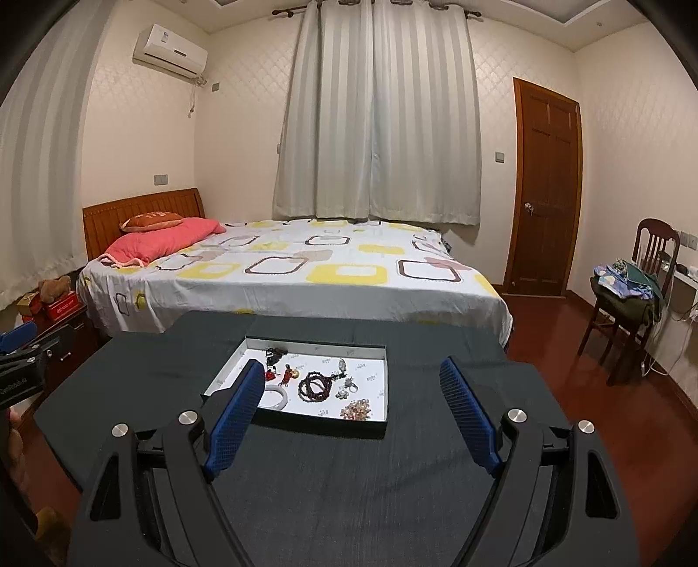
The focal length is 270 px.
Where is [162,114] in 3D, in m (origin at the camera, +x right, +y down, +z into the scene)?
(-1.600, -1.496, 1.425)

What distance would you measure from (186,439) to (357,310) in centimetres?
73.1

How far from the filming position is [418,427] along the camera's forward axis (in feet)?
1.283

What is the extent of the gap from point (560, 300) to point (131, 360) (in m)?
3.116

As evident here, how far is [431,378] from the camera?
504 mm

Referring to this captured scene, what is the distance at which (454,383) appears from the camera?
0.099 metres

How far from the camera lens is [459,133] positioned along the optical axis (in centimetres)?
171.3

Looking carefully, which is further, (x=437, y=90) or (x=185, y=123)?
(x=185, y=123)

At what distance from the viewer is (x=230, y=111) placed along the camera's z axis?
1850 millimetres

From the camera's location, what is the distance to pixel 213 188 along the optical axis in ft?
7.011

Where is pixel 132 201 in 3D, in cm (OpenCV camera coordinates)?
(-158.1, -65.5, 135.2)

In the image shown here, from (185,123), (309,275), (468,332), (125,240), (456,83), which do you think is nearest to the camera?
(468,332)

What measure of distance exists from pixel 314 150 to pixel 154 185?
54.07 inches

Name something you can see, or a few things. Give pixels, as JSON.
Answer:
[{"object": "white tray", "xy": [236, 364]}]

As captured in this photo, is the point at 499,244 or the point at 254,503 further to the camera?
the point at 499,244

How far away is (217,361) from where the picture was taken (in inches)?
21.32

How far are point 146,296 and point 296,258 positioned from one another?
0.677 m

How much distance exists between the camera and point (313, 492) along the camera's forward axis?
0.928ft
